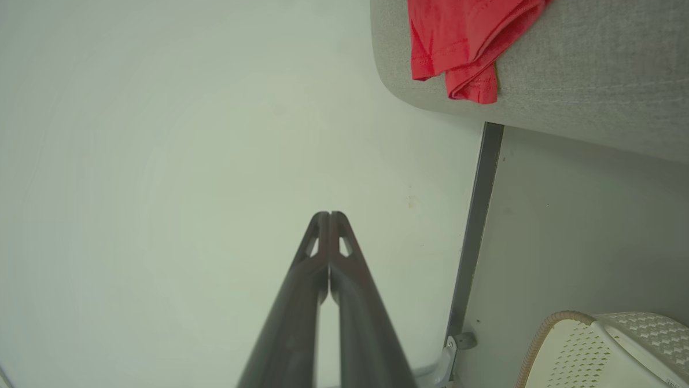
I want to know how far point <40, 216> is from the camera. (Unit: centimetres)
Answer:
54.1
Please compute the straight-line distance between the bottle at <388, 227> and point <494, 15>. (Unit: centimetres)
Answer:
Can't see any bottle.
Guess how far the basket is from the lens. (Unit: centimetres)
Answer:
41.1
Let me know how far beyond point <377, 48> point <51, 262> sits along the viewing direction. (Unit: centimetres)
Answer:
15.6
